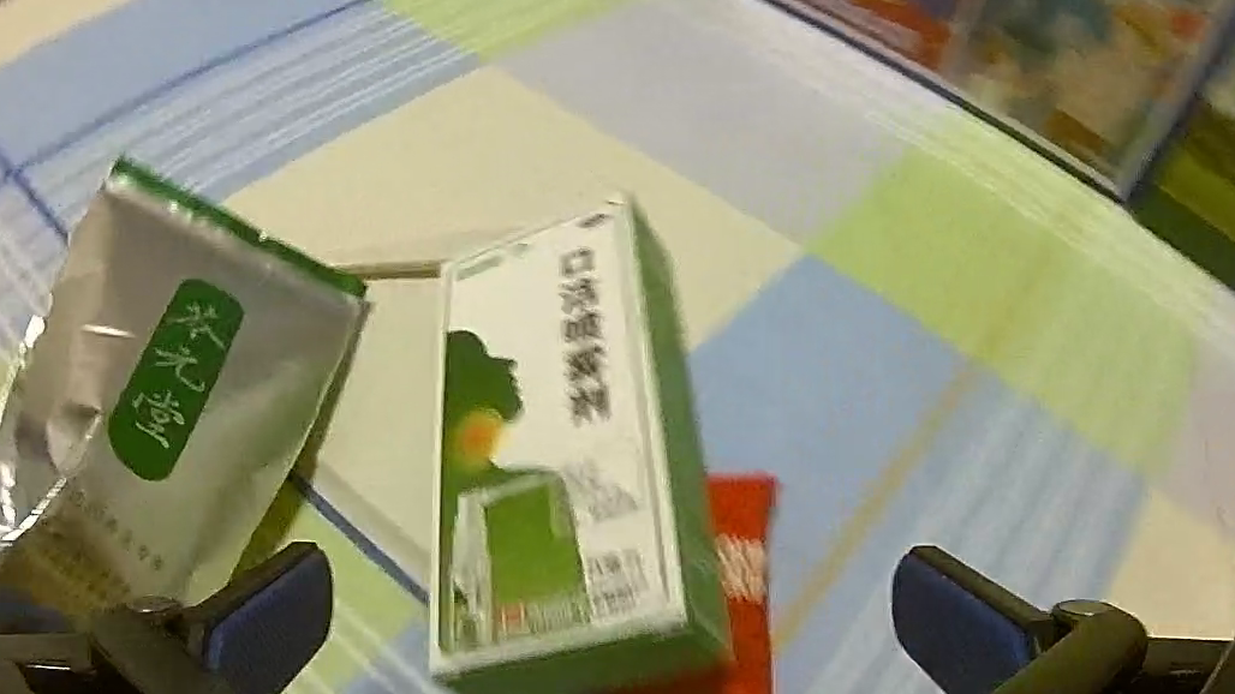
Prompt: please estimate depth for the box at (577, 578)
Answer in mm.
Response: 163 mm from the camera.

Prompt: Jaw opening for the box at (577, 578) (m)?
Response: Around 0.057 m, I'd say.

